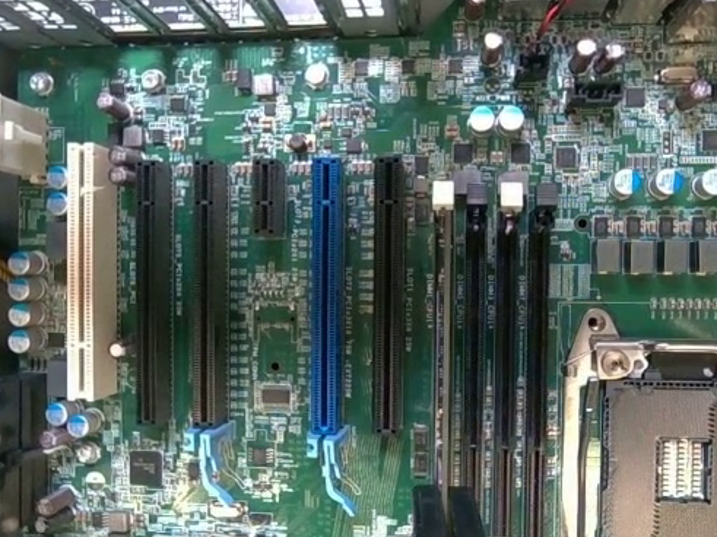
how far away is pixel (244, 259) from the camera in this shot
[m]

about 0.203 meters

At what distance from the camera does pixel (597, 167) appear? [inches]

about 7.2 inches

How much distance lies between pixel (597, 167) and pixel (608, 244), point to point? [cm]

about 2.6 centimeters

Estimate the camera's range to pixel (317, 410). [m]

about 0.190 meters

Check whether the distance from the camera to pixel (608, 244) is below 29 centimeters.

yes

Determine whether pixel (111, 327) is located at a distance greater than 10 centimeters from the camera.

yes

